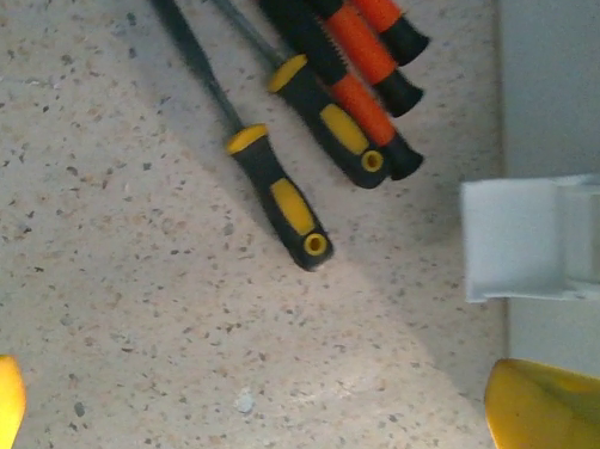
### Ignoring left-right and up-down, how far ahead of the fingers along the gripper's pointing direction is the dark tool shaft at [172, 19]?
0.111 m.

### how much to move the arm left or right and up or down so it lines up with the dark tool shaft at [172, 19]
0.030 m left, 0.059 m up.

